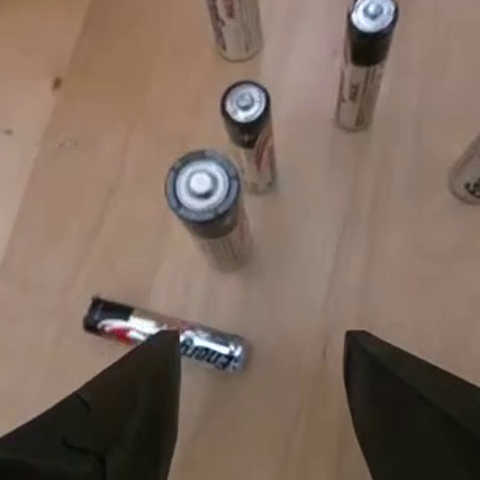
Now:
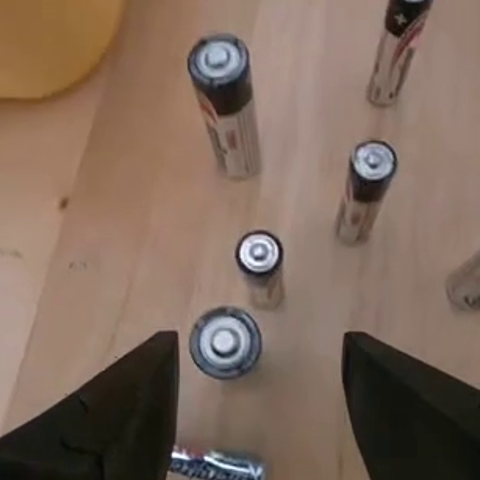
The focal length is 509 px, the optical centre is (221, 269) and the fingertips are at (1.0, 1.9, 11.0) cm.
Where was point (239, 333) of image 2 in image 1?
[217, 176]
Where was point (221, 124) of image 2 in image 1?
out of view
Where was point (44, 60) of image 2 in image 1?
out of view
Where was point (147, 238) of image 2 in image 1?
[141, 120]
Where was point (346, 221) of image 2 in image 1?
[344, 96]
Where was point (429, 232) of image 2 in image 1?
[434, 119]
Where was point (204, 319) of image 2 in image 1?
[181, 162]
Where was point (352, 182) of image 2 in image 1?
[350, 39]
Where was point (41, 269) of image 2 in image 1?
[32, 148]
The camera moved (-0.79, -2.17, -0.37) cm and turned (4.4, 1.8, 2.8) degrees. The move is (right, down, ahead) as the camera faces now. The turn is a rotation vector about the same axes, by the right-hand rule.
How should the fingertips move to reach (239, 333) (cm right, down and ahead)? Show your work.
Match in image 1: (217, 176)
Lens distortion: small
Corrected for the turn = (217, 176) rotated by (-4.4, -1.8, -2.8) degrees = (198, 217)
Disparity in y = 217 - 333 = -116 px
Pixels from centre = 217 - 269 = -52 px
Depth = (focal length · move down - pixels from centre · move ahead) / disparity = (509 · (-2.17) - (-52) · (-0.37)) / (-116) = (-1104.53 - 19.24) / (-116) = -1123.77 / (-116) = 9.7 cm
Right of the camera = (x - centre x) · depth / focal length = (239 - 221) · 9.7 / 509 = 0.3 cm
Down from the camera = (y - centre y) · depth / focal length = (333 - 269) · 9.7 / 509 = 1.2 cm
From the fingertips = (right, down, depth) - fingertips = (0.3, 1.2, 9.7) - (1.0, 1.9, 11.0) = (-0.7, -0.7, -1.3) cm
Would closing now pinch that exact spot? maybe
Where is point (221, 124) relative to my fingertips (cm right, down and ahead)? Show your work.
Match in image 1: out of view, so can't triangulate
Depth by eye ≈ 12.8 cm
Right of the camera = (x - centre x) · depth / focal length = (221 - 221) · 12.8 / 509 = 0.0 cm
Down from the camera = (y - centre y) · depth / focal length = (124 - 269) · 12.8 / 509 = -3.6 cm
From the fingertips = (right, down, depth) - fingertips = (0.0, -3.6, 12.8) - (1.0, 1.9, 11.0) = (-1.0, -5.5, 1.8) cm
Would closing now pinch that exact spot? no
